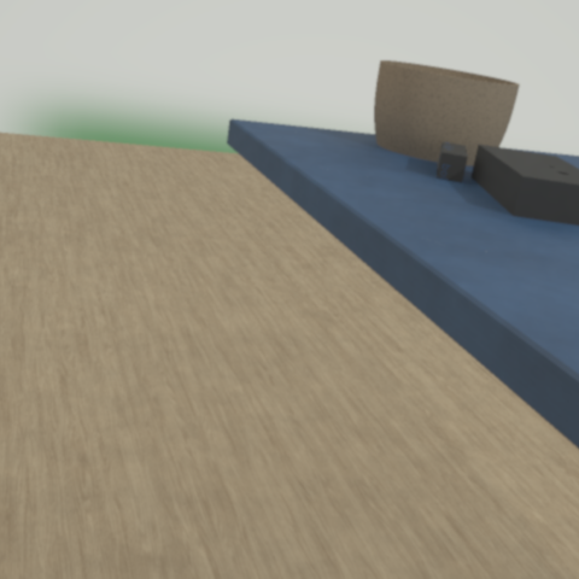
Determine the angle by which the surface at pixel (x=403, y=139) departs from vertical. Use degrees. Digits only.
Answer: 16
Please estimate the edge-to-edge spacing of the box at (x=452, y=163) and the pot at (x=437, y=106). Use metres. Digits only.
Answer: 0.016
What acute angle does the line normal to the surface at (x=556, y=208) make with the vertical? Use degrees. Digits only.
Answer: 90
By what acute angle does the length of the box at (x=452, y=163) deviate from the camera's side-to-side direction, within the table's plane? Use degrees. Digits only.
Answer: 79
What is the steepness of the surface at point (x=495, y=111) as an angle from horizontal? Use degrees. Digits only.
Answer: 87
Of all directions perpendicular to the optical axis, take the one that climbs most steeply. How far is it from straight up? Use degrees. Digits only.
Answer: 20
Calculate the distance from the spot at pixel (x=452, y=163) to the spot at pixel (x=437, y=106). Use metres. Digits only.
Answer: 0.097
